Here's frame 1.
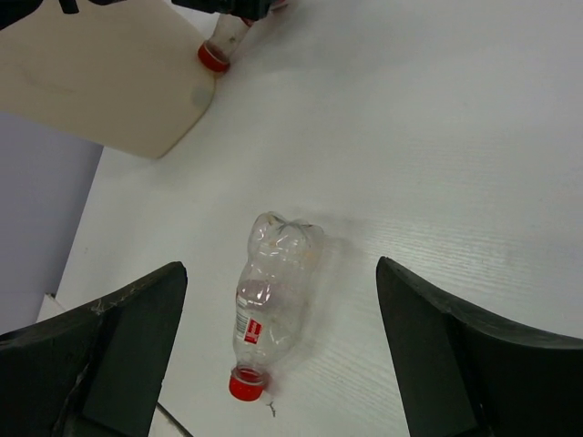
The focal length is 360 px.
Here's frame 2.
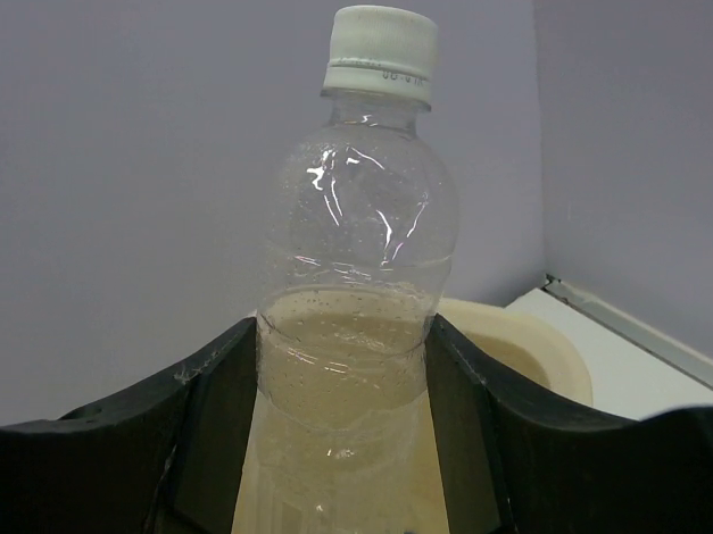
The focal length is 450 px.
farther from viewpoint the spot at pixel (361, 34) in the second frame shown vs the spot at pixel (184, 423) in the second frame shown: The spot at pixel (361, 34) in the second frame shown
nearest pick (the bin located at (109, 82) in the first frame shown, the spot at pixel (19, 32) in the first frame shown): The spot at pixel (19, 32) in the first frame shown
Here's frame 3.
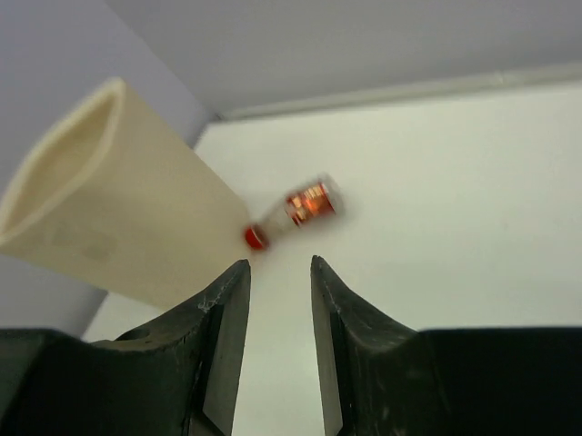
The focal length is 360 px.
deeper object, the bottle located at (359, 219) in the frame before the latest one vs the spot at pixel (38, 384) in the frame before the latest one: The spot at pixel (38, 384) in the frame before the latest one
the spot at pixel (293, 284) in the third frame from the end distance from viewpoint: 0.29 m
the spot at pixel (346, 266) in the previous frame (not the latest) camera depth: 0.13 m
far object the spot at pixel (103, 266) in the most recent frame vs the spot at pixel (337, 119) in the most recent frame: The spot at pixel (337, 119) in the most recent frame
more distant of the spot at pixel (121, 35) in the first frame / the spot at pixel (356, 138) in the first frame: The spot at pixel (121, 35) in the first frame
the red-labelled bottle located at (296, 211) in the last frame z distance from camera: 0.46 m
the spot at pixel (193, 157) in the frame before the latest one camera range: 0.37 m
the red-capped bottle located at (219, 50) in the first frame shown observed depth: 0.46 m
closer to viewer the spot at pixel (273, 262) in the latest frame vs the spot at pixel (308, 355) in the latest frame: The spot at pixel (308, 355) in the latest frame
